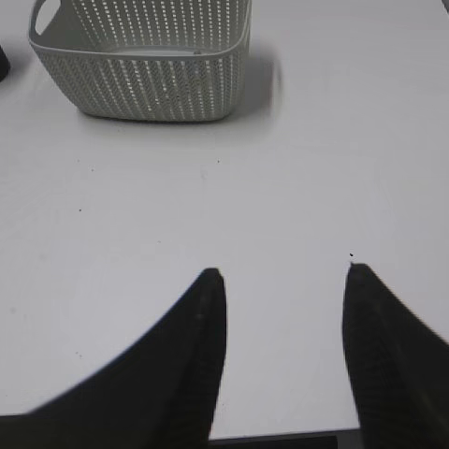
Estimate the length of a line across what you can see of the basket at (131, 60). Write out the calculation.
Physical span ≈ 18.9 cm
Edge pixels: (40, 60), (246, 60)
Span in the image = 246 - 40 = 206 px
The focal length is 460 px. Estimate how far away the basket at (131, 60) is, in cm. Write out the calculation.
Depth = focal length × physical span / span in the image = 460 × 18.9 / 206 = 42.2 cm
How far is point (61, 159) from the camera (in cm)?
45.4
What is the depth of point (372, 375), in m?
0.093
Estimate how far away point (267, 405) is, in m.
0.315
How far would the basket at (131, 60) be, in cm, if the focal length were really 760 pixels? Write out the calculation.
Depth = focal length × physical span / span in the image = 760 × 18.9 / 206 = 69.7 cm
